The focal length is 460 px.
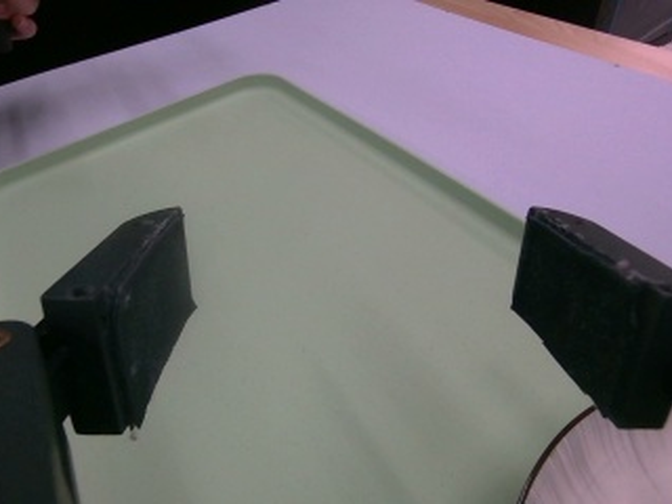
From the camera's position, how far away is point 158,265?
0.291 ft

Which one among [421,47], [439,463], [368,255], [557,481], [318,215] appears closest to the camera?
[557,481]

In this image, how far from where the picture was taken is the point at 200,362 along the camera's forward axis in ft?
0.702

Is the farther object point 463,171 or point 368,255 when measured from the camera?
point 463,171

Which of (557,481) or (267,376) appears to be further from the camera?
(267,376)

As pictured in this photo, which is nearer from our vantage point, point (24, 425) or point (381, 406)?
point (24, 425)

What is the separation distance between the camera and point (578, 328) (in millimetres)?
87

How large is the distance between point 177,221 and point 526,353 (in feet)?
0.535

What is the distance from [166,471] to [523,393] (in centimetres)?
14.7

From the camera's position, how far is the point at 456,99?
36.9 centimetres

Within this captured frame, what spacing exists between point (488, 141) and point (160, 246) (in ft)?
0.928

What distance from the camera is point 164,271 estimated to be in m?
0.092

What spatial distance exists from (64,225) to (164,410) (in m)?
0.173

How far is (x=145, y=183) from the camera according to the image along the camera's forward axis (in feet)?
1.067

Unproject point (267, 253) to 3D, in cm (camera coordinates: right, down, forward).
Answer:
(-3.9, 0.1, 26.1)

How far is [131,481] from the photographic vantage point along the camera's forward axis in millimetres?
179

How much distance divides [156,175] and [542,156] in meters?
0.270

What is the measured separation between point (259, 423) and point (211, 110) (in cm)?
29.3

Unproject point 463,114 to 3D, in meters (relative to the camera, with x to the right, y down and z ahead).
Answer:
(0.098, -0.106, 0.353)

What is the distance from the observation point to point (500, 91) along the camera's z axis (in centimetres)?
37.0

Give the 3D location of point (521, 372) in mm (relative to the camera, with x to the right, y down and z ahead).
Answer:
(78, 51, 194)

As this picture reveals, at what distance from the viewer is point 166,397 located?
0.667ft

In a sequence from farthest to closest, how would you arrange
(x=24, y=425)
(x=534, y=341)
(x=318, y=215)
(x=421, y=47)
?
(x=421, y=47) > (x=318, y=215) > (x=534, y=341) > (x=24, y=425)
